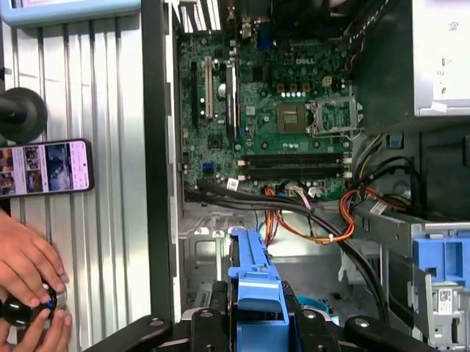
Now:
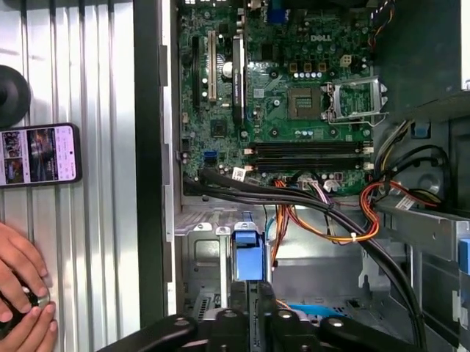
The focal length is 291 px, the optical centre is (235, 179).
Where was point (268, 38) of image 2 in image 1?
[258, 62]
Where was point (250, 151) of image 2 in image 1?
[243, 162]
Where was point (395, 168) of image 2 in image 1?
[371, 176]
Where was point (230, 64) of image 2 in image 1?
[224, 86]
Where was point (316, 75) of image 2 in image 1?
[301, 94]
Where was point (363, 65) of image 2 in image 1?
[342, 85]
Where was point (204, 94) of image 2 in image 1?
[202, 112]
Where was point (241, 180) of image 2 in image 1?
[235, 189]
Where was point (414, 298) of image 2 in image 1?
[380, 288]
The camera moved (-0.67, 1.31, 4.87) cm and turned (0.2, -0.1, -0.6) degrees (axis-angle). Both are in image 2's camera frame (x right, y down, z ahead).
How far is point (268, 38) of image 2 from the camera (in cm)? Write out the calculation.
In image 1: (258, 62)
Lens distortion: small
Without the rotation = (258, 62) rotated by (-0.2, 0.1, 0.6) degrees = (260, 63)
Shift in y = 63 - 38 = 25 px
Pixels from centre = 63 - 179 = -116 px
Depth = (focal length · move down - pixels from centre · move ahead) / shift = (291 · 1.31 - (-116) · 4.87) / 25 = (381.21 - (-564.92)) / 25 = 946.13 / 25 = 37.8 cm
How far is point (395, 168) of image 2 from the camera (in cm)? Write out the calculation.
In image 1: (371, 176)
Lens distortion: small
Without the rotation = (371, 176) rotated by (-0.2, 0.1, 0.6) degrees = (372, 178)
Shift in x = 372 - 395 = -23 px
Pixels from centre = 372 - 235 = 137 px
Depth = (focal length · move right - pixels from centre · move ahead) / shift = (291 · (-0.67) - 137 · 4.87) / (-23) = (-194.97 - 667.19) / (-23) = -862.16 / (-23) = 37.5 cm
